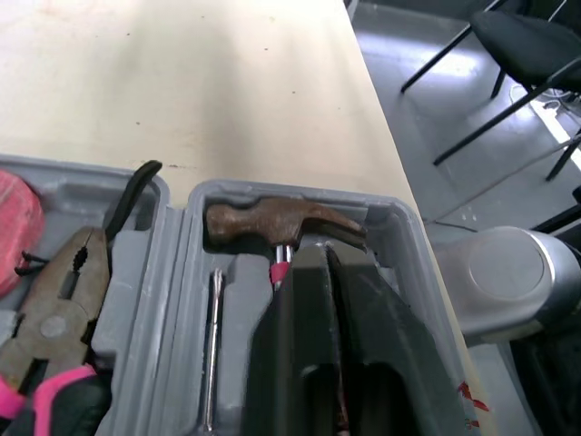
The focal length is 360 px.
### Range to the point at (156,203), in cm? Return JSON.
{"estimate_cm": 16}

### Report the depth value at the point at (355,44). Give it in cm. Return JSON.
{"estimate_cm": 32}

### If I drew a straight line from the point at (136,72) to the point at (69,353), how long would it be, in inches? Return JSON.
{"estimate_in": 8}

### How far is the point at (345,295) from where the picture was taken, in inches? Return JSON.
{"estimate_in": 3}

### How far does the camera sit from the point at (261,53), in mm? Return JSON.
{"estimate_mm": 284}

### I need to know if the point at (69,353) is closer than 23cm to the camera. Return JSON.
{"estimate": true}

